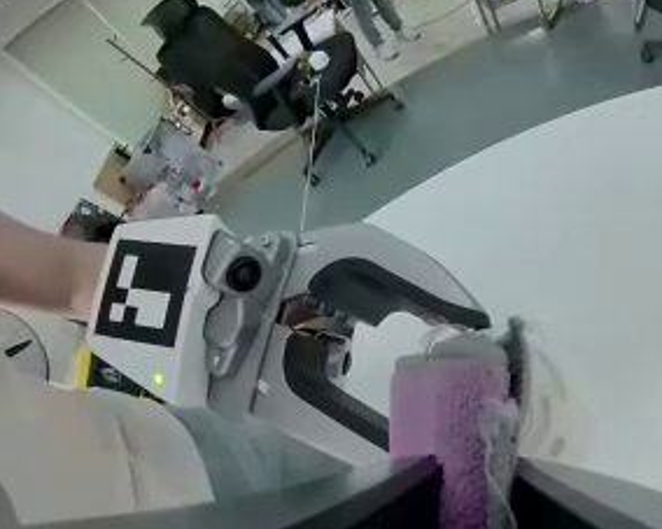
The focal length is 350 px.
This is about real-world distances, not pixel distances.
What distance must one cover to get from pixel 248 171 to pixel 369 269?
2955 millimetres

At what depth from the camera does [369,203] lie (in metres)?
1.728

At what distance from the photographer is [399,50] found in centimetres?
233.3

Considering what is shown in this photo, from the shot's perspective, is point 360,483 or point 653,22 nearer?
point 360,483

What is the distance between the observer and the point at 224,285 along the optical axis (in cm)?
18.1

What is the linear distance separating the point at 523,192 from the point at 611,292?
16.5 centimetres

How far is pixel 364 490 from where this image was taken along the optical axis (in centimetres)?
8.0

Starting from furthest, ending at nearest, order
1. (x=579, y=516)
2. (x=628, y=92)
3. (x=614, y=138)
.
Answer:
(x=628, y=92) > (x=614, y=138) > (x=579, y=516)

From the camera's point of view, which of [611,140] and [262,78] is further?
[262,78]

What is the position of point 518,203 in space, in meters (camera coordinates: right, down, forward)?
(0.213, -0.076, 0.369)

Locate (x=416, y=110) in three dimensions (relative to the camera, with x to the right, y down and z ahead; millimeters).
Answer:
(416, -849, 1840)

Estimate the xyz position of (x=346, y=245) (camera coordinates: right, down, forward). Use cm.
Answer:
(0.8, -1.0, 19.0)

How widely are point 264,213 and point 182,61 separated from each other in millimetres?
1030

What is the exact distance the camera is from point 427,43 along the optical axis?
7.104ft

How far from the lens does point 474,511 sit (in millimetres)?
78

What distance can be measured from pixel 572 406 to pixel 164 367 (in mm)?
309

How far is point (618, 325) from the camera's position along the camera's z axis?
0.245 meters

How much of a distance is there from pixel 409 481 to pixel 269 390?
0.113m

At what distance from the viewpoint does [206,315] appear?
19.1cm

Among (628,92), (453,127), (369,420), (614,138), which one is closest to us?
(369,420)

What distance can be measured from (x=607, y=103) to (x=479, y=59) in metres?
1.738

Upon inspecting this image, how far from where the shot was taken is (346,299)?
20.9cm

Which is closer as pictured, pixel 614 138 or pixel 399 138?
pixel 614 138
